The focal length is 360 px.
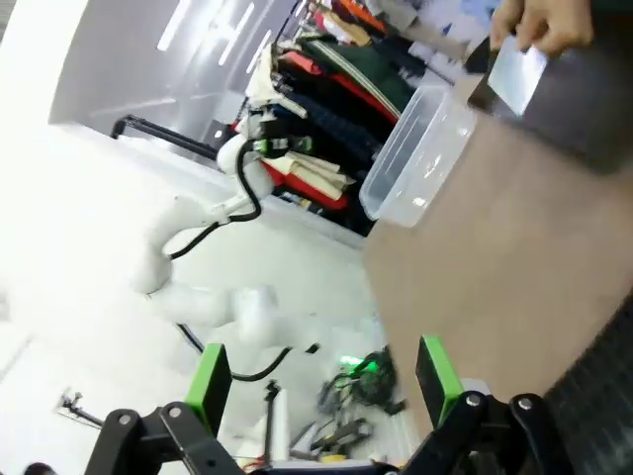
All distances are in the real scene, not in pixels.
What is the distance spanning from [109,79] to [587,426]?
9.693ft

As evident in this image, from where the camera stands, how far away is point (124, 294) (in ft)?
7.062

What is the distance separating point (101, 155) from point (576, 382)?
2213 mm

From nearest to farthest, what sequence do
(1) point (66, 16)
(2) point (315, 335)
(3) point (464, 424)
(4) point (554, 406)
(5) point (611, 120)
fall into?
(3) point (464, 424), (4) point (554, 406), (5) point (611, 120), (2) point (315, 335), (1) point (66, 16)

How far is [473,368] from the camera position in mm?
438

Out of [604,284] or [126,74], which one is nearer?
[604,284]

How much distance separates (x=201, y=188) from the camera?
6.439 ft

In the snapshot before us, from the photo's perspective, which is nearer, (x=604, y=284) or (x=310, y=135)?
(x=604, y=284)

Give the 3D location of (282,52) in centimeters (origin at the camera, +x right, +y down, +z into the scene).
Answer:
(-19.0, -105.5, 173.7)

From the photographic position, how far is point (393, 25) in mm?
2607

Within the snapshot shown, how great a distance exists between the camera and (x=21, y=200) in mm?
1815

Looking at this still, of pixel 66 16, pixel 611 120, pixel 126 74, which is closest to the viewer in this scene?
pixel 611 120

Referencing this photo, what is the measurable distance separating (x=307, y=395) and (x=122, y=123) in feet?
6.901

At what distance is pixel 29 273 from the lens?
6.760 feet

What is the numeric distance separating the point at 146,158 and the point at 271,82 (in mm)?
871

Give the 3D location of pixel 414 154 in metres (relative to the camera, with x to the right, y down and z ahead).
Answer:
(0.193, -0.183, 0.675)

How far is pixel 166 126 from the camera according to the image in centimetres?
386.7

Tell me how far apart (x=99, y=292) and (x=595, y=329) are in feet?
8.533

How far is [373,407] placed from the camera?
0.856 meters

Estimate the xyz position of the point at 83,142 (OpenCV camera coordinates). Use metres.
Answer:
(-1.364, -0.609, 1.709)

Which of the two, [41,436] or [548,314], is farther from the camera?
[41,436]

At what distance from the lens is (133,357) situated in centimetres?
241.8

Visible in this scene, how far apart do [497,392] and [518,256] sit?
188mm
